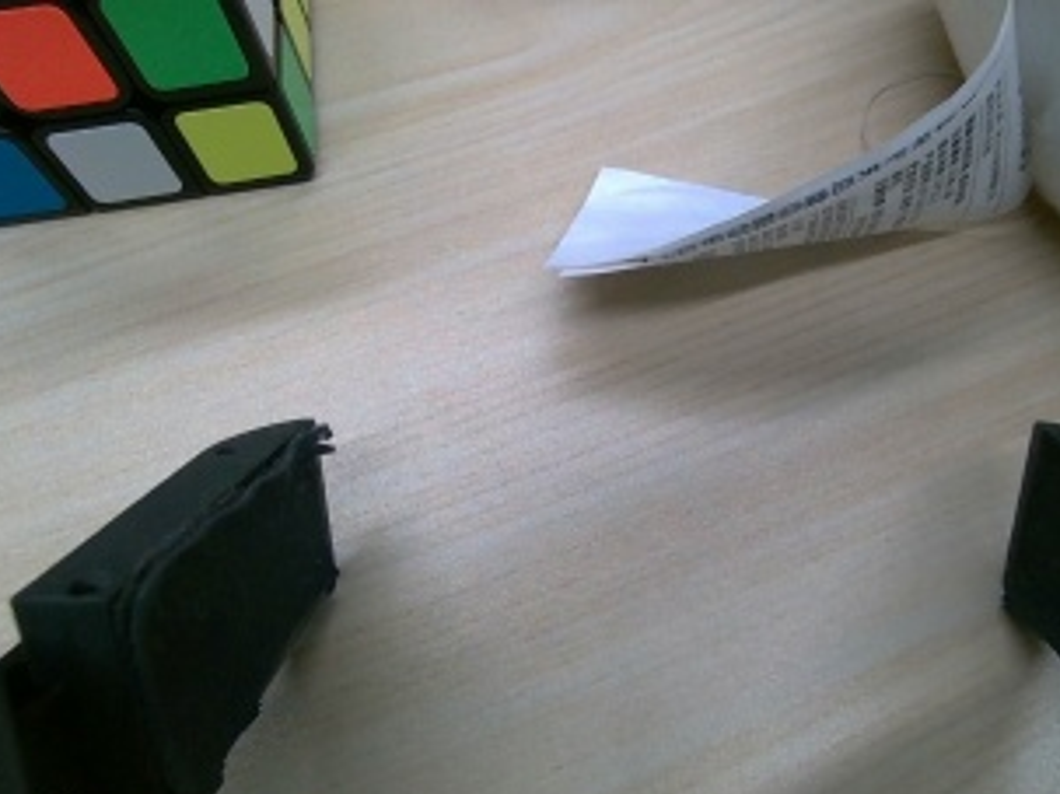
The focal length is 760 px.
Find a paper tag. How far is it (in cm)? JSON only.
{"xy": [942, 180], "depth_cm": 10.9}
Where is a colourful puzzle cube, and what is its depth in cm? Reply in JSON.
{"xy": [61, 106], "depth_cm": 10.8}
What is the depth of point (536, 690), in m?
0.094
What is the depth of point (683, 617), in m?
0.098
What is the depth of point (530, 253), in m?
0.124
